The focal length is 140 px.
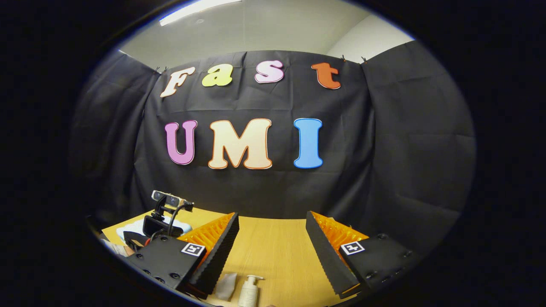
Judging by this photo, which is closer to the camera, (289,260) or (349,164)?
(289,260)

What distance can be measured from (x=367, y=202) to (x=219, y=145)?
3.538 ft

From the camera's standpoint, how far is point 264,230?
2.075 ft

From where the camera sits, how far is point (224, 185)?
79.9 centimetres

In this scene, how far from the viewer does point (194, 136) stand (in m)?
0.788

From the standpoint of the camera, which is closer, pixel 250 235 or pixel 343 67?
pixel 250 235

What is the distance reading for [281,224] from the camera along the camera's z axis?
0.695 metres

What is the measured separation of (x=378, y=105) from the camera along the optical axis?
2.185ft

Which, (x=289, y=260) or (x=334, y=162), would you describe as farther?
(x=334, y=162)

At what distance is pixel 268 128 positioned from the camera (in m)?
0.794

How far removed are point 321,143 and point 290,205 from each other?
46.0 cm

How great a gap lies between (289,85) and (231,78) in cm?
41.9

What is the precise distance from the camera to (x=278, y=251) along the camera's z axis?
0.460 metres

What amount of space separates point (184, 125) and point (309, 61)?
3.493 ft

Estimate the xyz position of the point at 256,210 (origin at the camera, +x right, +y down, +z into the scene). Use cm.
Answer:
(-10.2, 37.7, 79.9)

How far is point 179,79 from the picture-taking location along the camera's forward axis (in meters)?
0.795

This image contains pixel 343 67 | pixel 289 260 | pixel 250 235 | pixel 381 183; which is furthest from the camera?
pixel 343 67

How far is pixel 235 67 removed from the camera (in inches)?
31.60

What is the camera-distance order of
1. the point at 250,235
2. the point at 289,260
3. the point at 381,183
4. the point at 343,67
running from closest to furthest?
the point at 289,260, the point at 250,235, the point at 381,183, the point at 343,67

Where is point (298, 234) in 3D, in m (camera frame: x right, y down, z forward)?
(0.130, 0.443, 0.592)

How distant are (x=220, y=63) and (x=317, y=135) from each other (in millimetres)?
1006

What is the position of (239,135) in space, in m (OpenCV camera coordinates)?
(-0.202, -0.153, 0.796)

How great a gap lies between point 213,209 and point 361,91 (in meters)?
1.417
